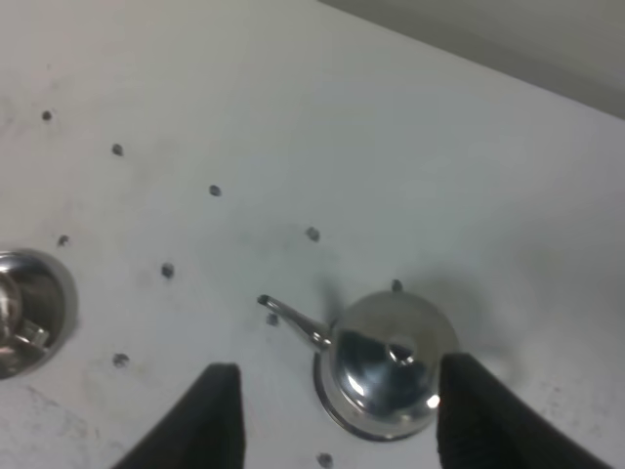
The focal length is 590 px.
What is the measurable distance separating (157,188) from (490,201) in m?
0.258

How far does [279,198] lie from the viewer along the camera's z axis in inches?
18.14

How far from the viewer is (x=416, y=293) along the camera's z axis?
43.7cm

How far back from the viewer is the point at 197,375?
41.8 centimetres

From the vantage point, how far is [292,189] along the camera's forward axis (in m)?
0.463

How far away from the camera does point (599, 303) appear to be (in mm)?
435

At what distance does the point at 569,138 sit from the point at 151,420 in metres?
0.379

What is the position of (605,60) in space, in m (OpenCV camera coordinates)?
(0.240, -0.145, 0.495)

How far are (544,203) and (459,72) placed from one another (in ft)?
0.423

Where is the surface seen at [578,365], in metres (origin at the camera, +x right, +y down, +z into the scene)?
(0.185, 0.091, 0.421)

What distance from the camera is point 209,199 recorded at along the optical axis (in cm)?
46.1

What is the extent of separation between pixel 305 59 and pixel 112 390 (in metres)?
0.299

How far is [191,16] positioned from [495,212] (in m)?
0.302

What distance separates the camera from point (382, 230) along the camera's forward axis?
1.484 feet

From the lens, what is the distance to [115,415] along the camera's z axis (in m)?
0.410

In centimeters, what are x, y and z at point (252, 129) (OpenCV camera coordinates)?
(-5.0, -8.6, 48.0)

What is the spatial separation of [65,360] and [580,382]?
0.360 m

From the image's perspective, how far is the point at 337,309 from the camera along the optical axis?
1.423ft
